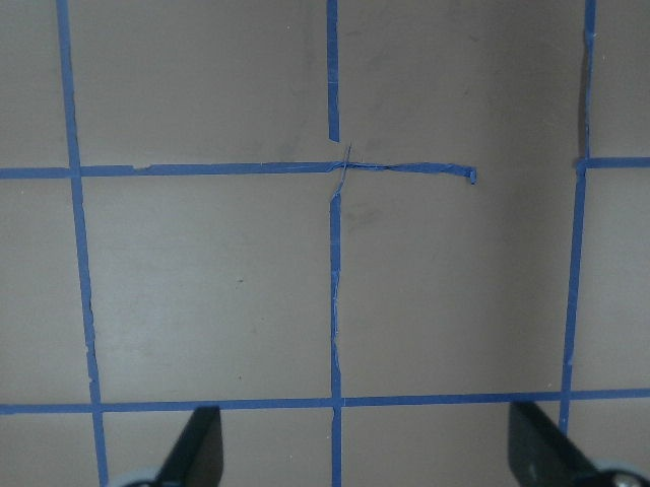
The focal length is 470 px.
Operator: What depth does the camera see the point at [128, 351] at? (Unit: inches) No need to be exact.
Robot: 19 in
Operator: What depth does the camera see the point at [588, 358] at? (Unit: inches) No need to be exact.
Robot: 19 in
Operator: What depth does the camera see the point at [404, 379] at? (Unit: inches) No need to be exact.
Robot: 19 in
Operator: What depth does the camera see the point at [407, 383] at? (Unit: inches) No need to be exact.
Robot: 19 in
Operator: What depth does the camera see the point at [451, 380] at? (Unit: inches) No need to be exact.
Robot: 19 in
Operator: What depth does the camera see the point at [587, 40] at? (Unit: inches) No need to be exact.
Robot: 17 in
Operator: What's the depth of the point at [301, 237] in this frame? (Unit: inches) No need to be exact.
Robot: 18 in
